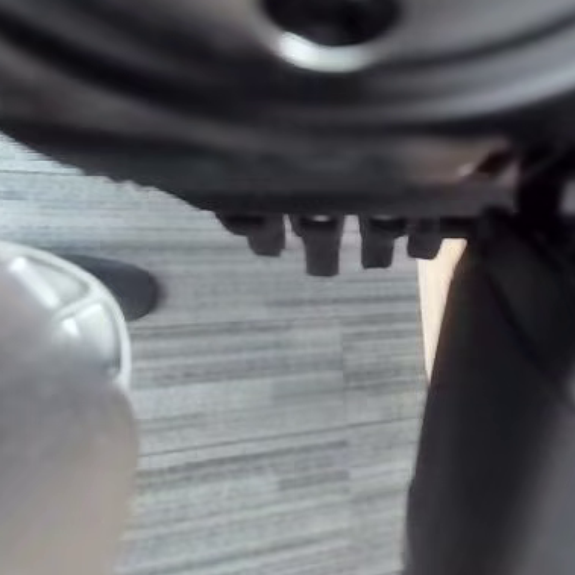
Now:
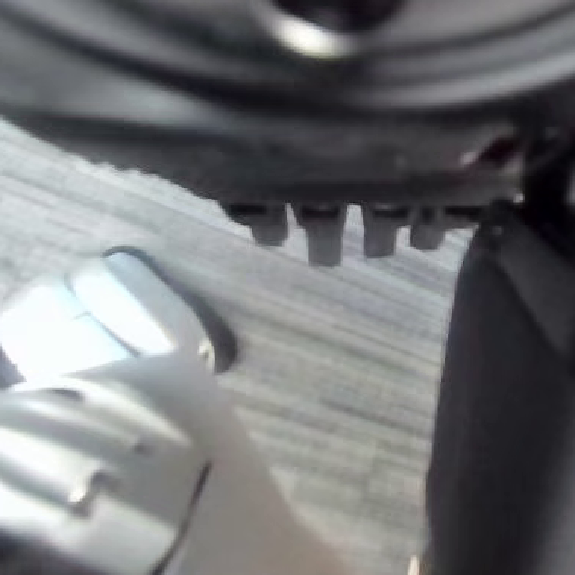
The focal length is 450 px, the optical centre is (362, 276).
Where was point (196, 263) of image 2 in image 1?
[77, 214]
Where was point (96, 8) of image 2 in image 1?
moved
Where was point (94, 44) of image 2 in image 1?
moved
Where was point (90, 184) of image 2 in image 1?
out of view
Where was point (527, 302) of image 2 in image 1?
on the gripper
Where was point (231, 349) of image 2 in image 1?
[152, 285]
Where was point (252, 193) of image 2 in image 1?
on the gripper
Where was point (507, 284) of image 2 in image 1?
on the gripper
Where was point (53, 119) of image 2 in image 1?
on the gripper
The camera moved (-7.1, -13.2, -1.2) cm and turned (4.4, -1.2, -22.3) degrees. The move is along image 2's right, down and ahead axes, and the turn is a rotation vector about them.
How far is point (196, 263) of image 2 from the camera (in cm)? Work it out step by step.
Match in image 1: (77, 214)
Lens distortion: small
With the camera's turn undone = (77, 214) rotated by (-4.4, 1.2, 22.3) degrees = (131, 150)
Parallax in y = 150 − 263 = -113 px
Pixels from centre = 150 − 276 = -126 px
Depth = (focal length × move down − pixels from centre × move ahead) ÷ parallax = (450 × (-13.2) − (-126) × (-1.2)) ÷ (-113) = (-5940 − 151.2) ÷ (-113) = -6091.2 ÷ (-113) = 53.9 cm
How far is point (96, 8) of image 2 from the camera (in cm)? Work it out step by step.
Match in image 1: it moved, so can't triangulate
Depth ≈ 4.4 cm
